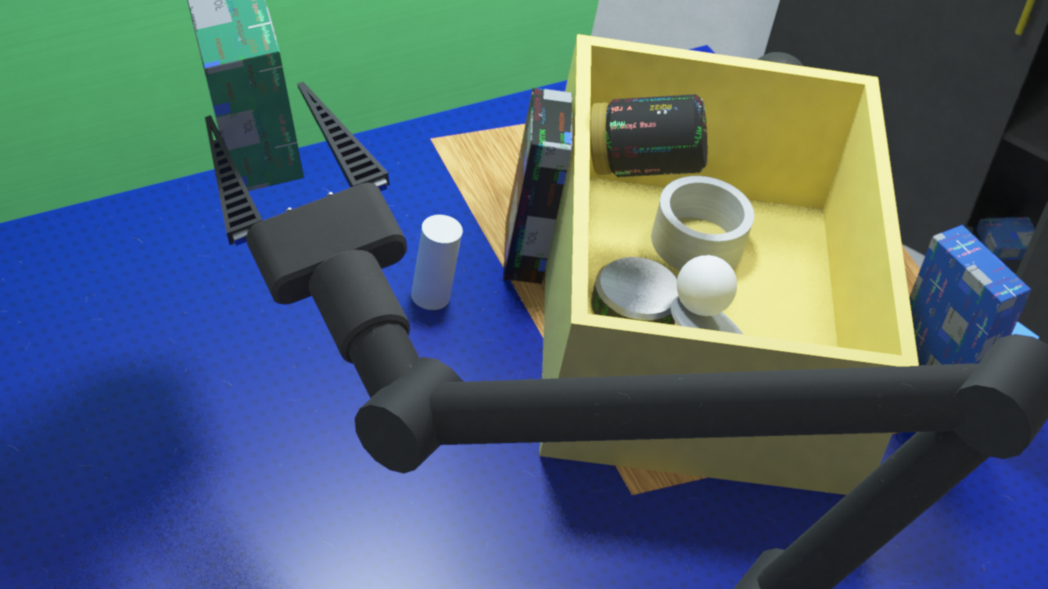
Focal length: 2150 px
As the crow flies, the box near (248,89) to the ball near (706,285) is 0.52 metres.
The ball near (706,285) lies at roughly 1.99 metres from the camera.
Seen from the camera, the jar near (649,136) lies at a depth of 1.97 metres.
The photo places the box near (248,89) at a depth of 1.68 metres.
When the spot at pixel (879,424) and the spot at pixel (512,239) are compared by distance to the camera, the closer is the spot at pixel (879,424).
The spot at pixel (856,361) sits 1.83 metres from the camera.
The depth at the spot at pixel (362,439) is 1.55 metres.
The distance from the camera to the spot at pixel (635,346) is 1.82 metres.
